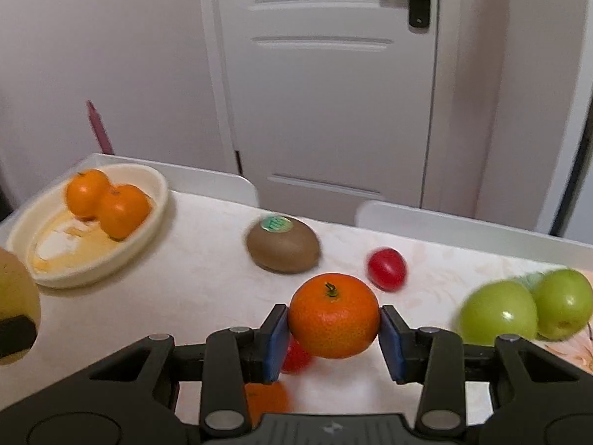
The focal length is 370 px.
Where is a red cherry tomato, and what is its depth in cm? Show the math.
Position in the image: (388, 271)
Endpoints: (387, 248), (387, 291)
Size in the image = 291 - 248 = 43 px
Real size ~ 3.3 cm
Distance from the camera = focal length * real size / size in the image = 370 * 3.3 / 43 = 28.4 cm
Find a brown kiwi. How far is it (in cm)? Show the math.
Position in the image: (281, 244)
Endpoints: (245, 237), (320, 252)
Size in the image = sqrt((320 - 245)**2 + (252 - 237)**2) = 76 px
Real size ~ 6.2 cm
Distance from the camera = focal length * real size / size in the image = 370 * 6.2 / 76 = 30.2 cm
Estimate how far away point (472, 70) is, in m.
0.937
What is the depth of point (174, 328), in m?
0.251
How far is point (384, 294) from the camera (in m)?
0.276
